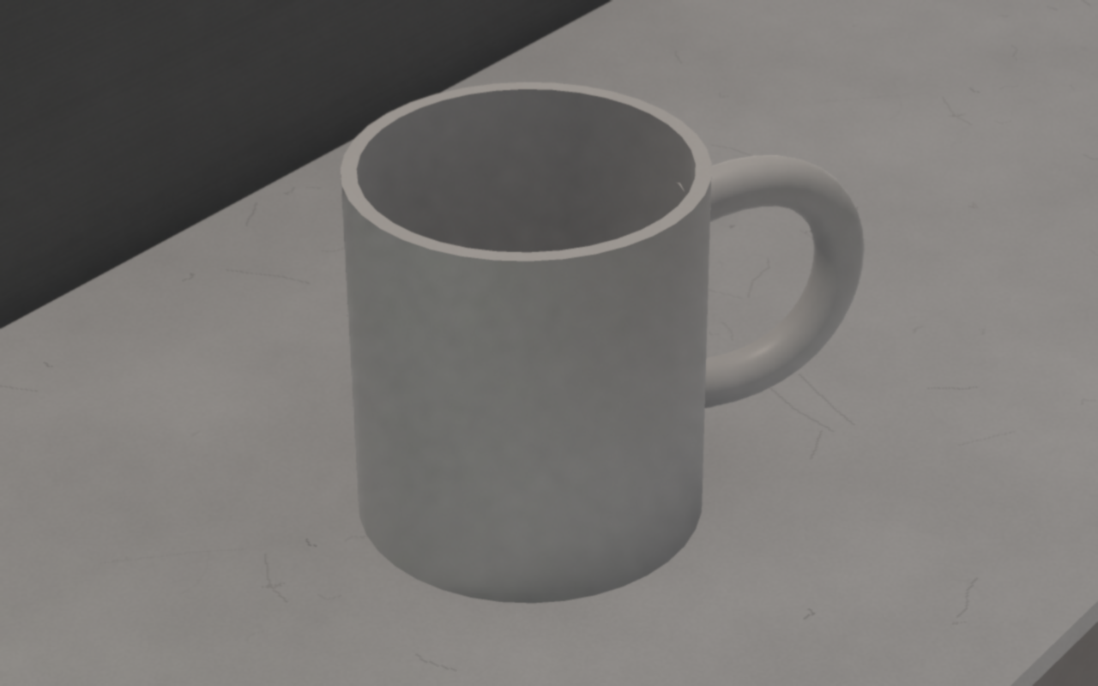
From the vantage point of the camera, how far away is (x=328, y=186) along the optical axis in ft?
2.146

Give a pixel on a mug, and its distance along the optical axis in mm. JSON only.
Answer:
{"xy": [558, 355], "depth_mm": 487}

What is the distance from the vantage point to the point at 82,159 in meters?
0.603

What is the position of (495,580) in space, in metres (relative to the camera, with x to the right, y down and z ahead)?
(-0.010, 0.045, 0.514)

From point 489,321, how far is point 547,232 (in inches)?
2.69

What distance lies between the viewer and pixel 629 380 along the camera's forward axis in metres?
0.496

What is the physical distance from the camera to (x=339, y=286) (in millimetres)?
615

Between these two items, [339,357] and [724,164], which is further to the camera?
[339,357]

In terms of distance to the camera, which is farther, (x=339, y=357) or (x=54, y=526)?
(x=339, y=357)

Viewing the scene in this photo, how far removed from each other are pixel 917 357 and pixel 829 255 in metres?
0.059

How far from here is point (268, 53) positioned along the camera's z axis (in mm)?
639

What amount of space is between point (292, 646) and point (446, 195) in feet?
0.315

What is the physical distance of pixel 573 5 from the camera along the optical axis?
72.7 centimetres

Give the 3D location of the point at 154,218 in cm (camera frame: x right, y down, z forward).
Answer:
(-9.1, -2.9, 62.7)

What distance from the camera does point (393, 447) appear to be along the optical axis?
20.11 inches

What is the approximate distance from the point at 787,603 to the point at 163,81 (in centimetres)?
19.7

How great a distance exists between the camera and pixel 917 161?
663mm
